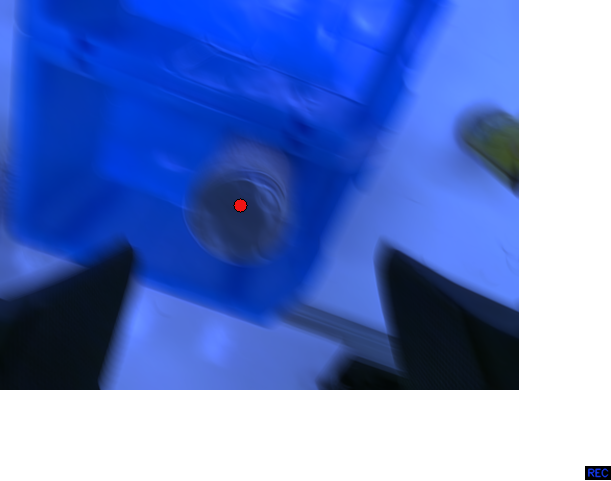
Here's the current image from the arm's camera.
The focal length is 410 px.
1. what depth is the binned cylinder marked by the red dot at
8.8 in
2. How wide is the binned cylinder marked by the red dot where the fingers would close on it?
2.2 in
